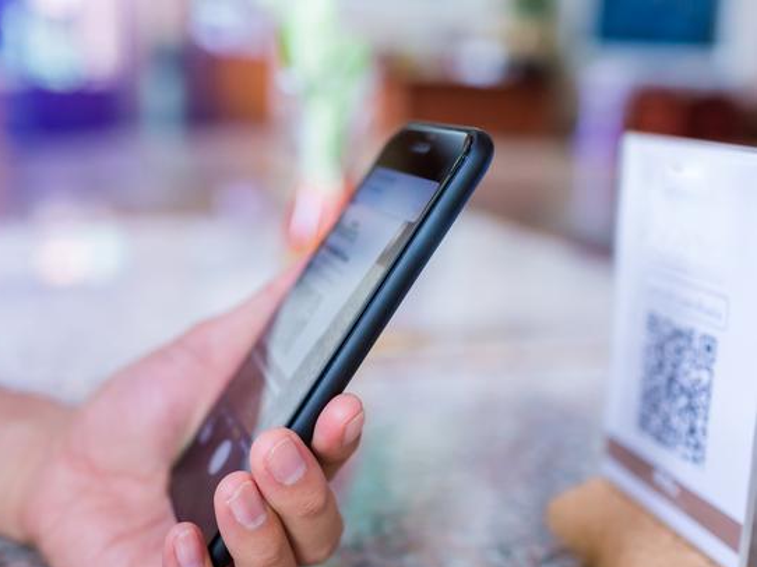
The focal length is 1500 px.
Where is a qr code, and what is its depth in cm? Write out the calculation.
Pixel: (676, 386)
Edges: (668, 317), (683, 458)
Apparent size = sqrt((683 - 668)^2 + (458 - 317)^2) = 142 px
True size: about 4.0 cm
Depth = focal length * true size / apparent size = 1500 * 4.0 / 142 = 42.3 cm
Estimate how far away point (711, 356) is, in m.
0.401
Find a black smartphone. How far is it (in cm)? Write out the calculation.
Pixel: (334, 307)
Edges: (183, 517), (464, 127)
Apparent size = sqrt((464 - 183)^2 + (517 - 127)^2) = 481 px
True size: about 13.1 cm
Depth = focal length * true size / apparent size = 1500 * 13.1 / 481 = 40.9 cm
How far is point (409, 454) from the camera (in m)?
0.558
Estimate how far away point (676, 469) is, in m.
0.421
